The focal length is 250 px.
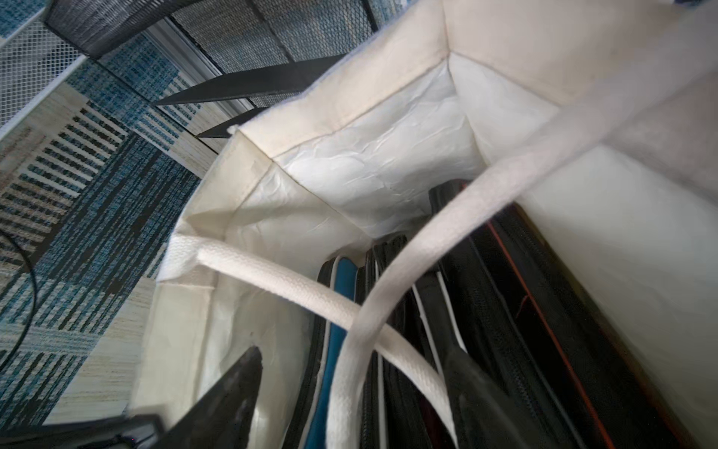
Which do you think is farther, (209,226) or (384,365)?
(209,226)

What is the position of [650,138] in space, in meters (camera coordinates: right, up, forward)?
(0.074, 0.020, 0.063)

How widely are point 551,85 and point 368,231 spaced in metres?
0.190

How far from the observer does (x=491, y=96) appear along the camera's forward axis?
0.359 feet

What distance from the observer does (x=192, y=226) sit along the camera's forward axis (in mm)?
163

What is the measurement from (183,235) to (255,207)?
53mm

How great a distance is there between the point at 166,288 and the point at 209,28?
0.433m

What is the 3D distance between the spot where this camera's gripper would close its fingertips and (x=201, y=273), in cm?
11.2

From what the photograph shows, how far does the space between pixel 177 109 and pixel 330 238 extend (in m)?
0.468

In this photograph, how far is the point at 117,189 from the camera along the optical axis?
443mm

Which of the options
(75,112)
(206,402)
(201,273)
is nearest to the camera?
(206,402)

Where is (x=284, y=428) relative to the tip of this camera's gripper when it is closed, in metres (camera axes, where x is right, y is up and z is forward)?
(-0.048, -0.077, 0.072)

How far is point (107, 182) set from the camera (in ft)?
1.415

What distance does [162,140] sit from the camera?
483mm

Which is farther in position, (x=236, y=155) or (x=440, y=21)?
(x=236, y=155)

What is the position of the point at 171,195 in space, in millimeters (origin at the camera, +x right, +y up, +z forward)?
(-372, 50, 510)

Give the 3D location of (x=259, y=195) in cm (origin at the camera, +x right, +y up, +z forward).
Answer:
(-6.8, 1.8, 18.0)

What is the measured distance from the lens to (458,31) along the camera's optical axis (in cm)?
10.6

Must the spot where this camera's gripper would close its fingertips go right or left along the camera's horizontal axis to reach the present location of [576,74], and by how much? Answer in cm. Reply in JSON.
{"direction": "right", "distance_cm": 6.4}

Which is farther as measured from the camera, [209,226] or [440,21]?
[209,226]

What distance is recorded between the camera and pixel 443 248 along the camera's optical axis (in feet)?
0.265

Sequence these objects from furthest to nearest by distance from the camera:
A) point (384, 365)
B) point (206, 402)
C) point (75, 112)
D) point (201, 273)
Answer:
1. point (75, 112)
2. point (201, 273)
3. point (384, 365)
4. point (206, 402)

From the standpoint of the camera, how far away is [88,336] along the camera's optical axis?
1.459 ft

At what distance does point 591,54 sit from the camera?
0.067 meters

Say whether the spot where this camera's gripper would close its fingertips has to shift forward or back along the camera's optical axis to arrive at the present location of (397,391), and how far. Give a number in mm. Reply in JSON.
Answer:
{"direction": "back", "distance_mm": 21}

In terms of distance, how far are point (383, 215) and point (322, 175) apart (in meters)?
0.076
